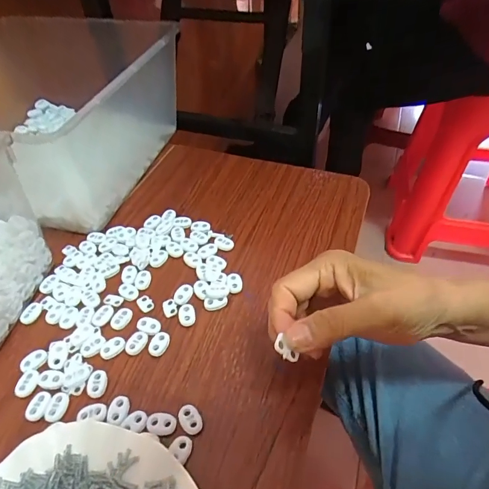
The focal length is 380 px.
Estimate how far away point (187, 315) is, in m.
0.354
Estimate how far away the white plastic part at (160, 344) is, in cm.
33.8
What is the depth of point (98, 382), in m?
0.312
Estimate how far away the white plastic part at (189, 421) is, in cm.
29.3
